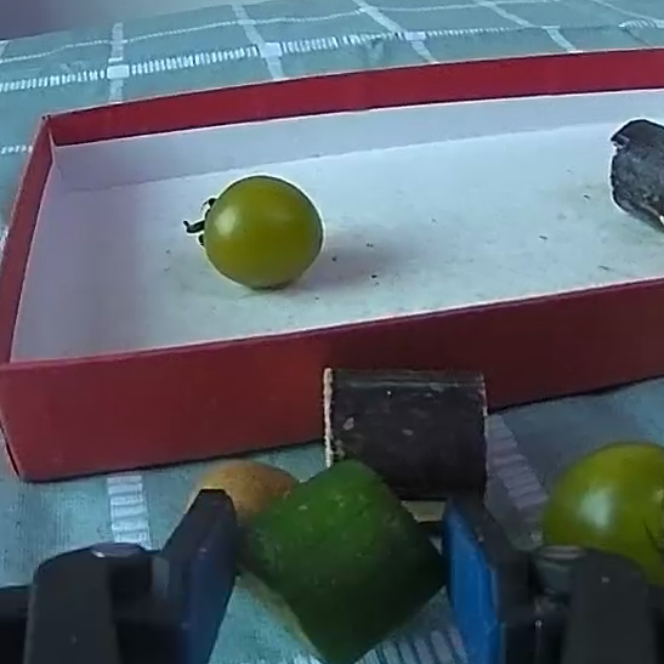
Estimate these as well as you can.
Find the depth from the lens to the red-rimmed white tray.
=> 310 millimeters
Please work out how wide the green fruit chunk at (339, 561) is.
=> 27 millimeters
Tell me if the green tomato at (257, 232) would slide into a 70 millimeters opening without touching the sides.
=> Yes
